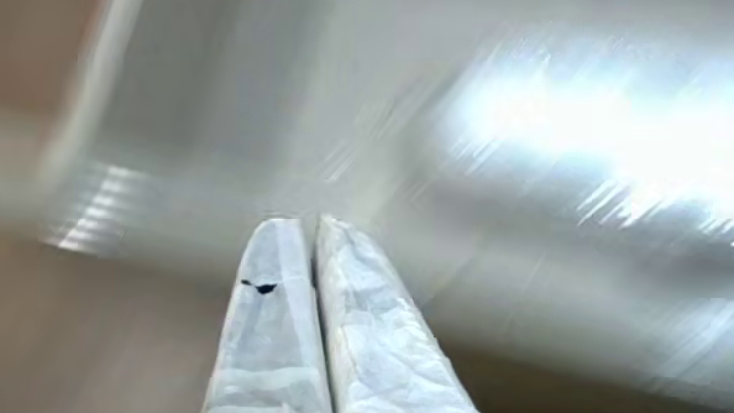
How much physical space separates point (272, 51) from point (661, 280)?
11.56 inches

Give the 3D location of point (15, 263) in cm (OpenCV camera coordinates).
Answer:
(-43.2, 6.9, 93.7)

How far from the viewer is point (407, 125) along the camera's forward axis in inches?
21.79

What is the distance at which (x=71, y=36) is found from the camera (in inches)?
41.19

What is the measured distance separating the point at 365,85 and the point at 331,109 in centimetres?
2.8

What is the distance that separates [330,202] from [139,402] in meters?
0.475

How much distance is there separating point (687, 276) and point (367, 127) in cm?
21.5

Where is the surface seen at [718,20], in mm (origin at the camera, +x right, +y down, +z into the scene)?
(224, -118, 574)

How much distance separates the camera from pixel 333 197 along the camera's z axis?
534 millimetres

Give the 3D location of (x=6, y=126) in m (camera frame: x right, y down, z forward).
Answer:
(-0.468, -0.106, 1.001)

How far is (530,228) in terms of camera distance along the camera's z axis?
1.724 feet

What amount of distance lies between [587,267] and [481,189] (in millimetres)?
80

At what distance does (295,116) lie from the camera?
55.8 centimetres

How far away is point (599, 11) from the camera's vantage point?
57.8cm

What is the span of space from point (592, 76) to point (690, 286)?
0.488ft

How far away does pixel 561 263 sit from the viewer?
51.7 cm

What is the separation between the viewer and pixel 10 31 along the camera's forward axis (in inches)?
41.46

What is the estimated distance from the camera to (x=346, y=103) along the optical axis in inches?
22.08
